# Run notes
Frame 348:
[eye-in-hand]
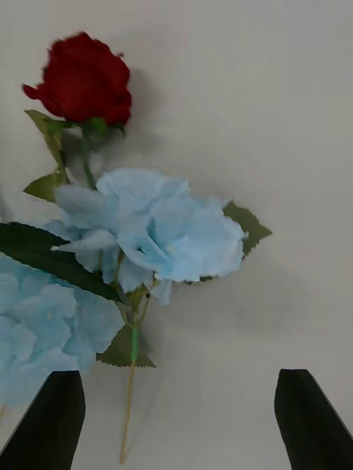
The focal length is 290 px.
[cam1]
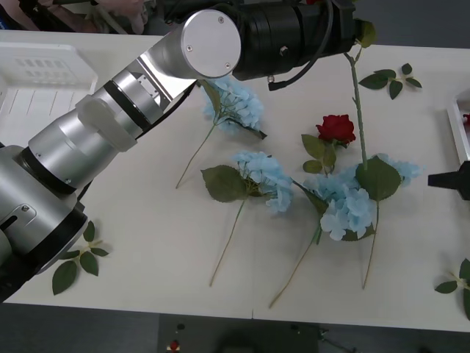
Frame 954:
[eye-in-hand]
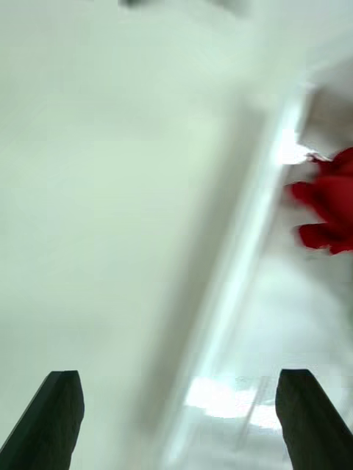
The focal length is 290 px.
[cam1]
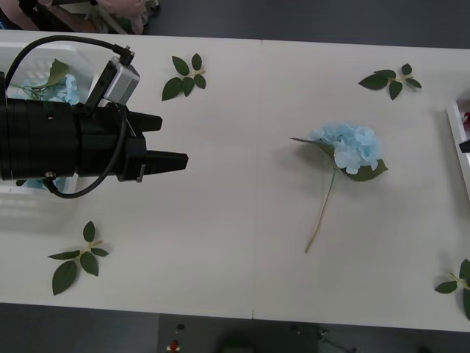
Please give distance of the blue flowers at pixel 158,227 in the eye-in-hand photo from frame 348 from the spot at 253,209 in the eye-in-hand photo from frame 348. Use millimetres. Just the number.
98
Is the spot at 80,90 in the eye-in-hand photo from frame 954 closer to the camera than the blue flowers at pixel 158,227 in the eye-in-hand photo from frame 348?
no
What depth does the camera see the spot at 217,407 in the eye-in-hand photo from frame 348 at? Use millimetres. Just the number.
247
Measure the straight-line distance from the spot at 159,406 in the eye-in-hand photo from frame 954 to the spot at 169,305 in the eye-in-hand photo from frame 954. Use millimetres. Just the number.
88
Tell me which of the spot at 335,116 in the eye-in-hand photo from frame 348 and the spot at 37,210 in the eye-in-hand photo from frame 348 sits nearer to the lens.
spot at 335,116 in the eye-in-hand photo from frame 348
